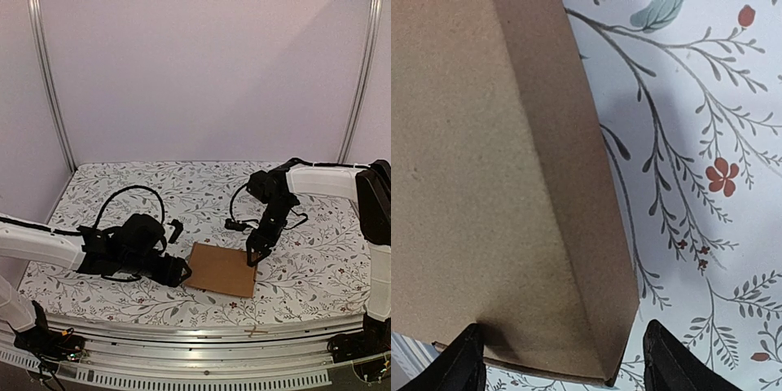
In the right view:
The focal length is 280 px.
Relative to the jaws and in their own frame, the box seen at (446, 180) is 3.3 cm to the left, 5.9 cm up and 0.6 cm forward.
